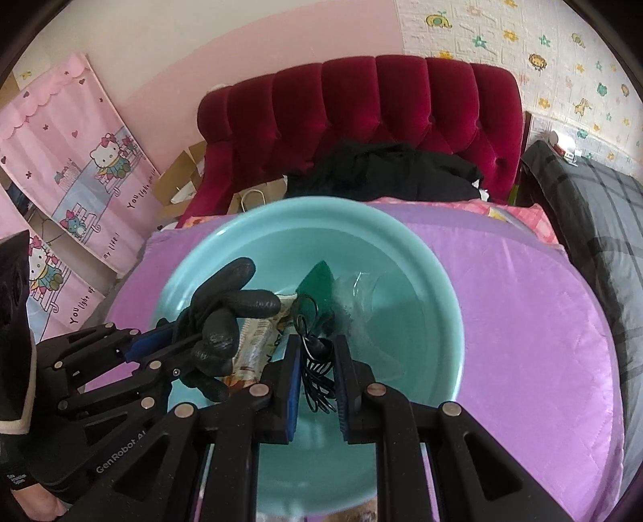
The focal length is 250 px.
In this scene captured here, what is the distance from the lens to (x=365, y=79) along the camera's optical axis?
560mm

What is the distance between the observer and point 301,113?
0.672 meters

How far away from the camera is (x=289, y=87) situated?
24.47 inches

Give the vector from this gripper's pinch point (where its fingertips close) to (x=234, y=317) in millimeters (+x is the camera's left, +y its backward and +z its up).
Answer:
(51, -12, 12)

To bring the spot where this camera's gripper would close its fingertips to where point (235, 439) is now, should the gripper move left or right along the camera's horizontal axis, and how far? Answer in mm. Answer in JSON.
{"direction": "left", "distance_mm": 23}

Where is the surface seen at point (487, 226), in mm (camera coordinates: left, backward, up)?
(-216, -256, 64)

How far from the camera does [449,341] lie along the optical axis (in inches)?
5.18

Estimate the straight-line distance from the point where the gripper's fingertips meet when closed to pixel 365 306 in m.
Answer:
0.086

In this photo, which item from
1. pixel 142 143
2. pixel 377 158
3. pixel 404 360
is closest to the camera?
pixel 404 360

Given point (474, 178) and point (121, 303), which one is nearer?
point (121, 303)

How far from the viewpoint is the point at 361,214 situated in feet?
0.661

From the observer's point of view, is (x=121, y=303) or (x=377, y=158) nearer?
(x=121, y=303)

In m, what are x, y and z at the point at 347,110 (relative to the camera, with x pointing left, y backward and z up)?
(-0.092, -0.640, 0.519)

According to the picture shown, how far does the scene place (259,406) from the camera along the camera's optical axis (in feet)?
0.233

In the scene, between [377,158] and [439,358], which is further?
[377,158]

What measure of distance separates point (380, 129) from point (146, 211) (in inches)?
46.37

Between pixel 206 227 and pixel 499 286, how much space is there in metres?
0.424

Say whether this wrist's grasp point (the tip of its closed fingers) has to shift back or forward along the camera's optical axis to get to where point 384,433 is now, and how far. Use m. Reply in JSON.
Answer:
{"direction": "back", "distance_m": 0.071}

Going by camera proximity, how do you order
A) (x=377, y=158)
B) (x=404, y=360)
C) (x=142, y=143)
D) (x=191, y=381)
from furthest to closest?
(x=142, y=143), (x=377, y=158), (x=404, y=360), (x=191, y=381)

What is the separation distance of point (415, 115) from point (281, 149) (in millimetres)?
465

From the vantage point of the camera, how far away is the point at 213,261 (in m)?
0.244

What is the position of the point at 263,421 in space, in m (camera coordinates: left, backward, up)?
(0.017, -0.068, -0.046)

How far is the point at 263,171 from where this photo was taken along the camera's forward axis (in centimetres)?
83.4

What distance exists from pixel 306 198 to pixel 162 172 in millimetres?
1347

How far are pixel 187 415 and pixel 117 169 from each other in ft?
4.391

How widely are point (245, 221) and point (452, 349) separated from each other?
0.213 m

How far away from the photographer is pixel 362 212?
201 millimetres
